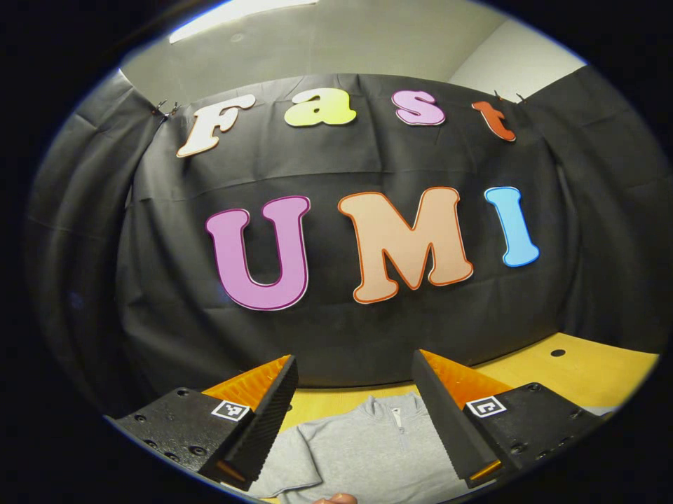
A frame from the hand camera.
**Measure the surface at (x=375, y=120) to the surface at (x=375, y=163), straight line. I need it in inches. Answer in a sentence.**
In the real scene, the surface at (x=375, y=120) and the surface at (x=375, y=163) are separated by 7.8 inches, point to point.

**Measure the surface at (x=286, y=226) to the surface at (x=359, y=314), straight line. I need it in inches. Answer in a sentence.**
In the real scene, the surface at (x=286, y=226) and the surface at (x=359, y=314) are separated by 12.1 inches, point to point.

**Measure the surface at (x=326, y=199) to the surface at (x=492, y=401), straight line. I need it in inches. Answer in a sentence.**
In the real scene, the surface at (x=326, y=199) and the surface at (x=492, y=401) are separated by 22.2 inches, point to point.

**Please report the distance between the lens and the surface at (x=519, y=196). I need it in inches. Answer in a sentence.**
Looking through the camera, the surface at (x=519, y=196) is about 20.7 inches away.

